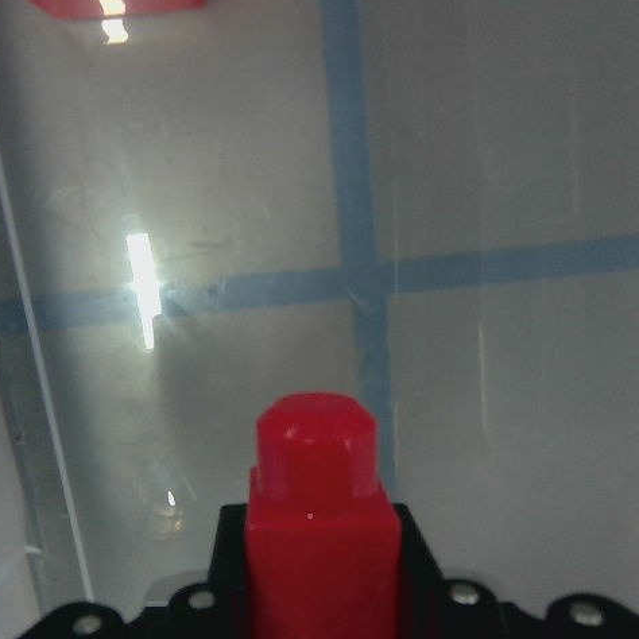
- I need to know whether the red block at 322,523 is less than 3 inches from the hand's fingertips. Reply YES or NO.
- YES
